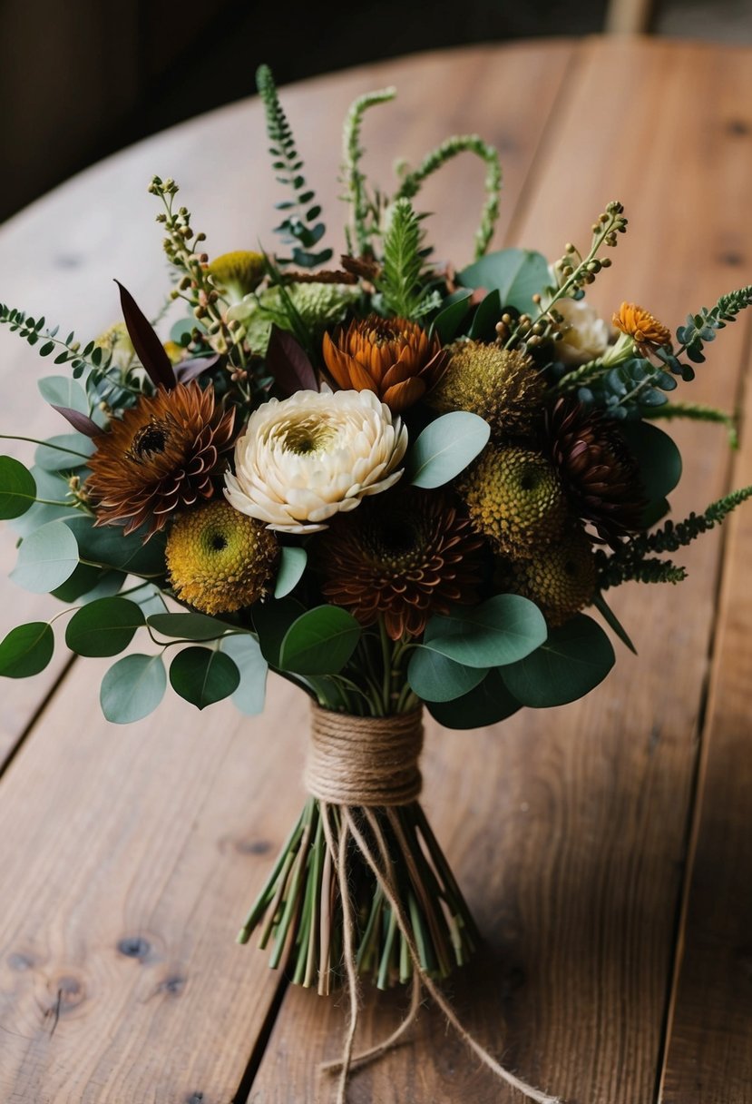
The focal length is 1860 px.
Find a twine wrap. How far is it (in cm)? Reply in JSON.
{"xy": [364, 759], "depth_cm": 94.7}
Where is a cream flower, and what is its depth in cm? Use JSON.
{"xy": [316, 458], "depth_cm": 83.4}
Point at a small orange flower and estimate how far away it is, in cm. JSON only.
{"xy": [385, 359], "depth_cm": 85.2}
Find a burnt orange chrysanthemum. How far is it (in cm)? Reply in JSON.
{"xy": [399, 560], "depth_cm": 84.3}
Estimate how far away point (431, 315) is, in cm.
92.4
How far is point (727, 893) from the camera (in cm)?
104.3
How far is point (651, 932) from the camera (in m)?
1.023
